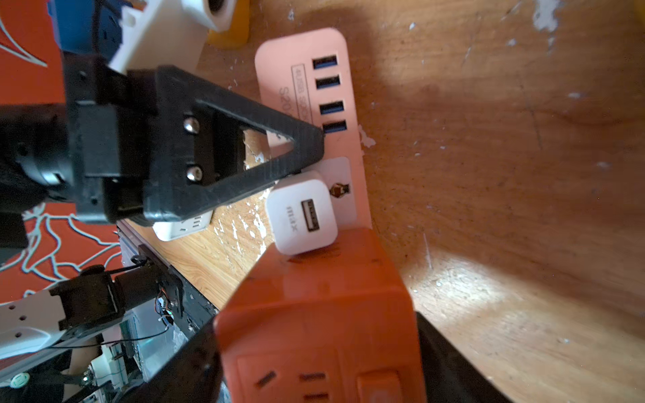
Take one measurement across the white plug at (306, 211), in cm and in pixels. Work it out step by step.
Real span ~ 2.7 cm
Edges: (270, 221), (332, 204)
Span in the image = sqrt((332 - 270)**2 + (221 - 204)**2) = 64 px
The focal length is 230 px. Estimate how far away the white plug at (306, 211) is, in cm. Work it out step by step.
Depth = focal length * real span / span in the image = 230 * 2.7 / 64 = 9.7 cm
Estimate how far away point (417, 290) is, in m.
0.138
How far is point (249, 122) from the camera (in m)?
0.111
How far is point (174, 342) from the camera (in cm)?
46.2
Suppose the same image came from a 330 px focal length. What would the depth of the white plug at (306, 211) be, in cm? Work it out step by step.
Depth = focal length * real span / span in the image = 330 * 2.7 / 64 = 13.9 cm
